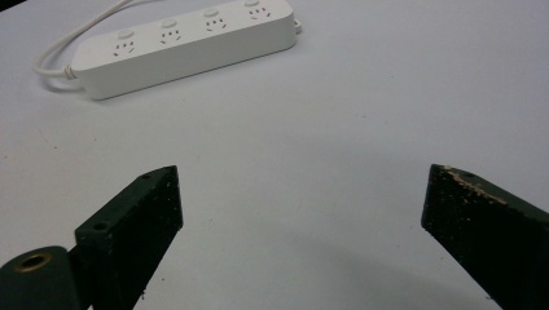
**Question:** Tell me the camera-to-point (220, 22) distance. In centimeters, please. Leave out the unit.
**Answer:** 25.6

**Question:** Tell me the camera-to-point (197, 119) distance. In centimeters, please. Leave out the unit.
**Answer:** 21.7

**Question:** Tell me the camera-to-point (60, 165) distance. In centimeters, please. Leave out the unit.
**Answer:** 20.2

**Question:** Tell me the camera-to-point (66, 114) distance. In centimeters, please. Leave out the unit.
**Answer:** 24.4

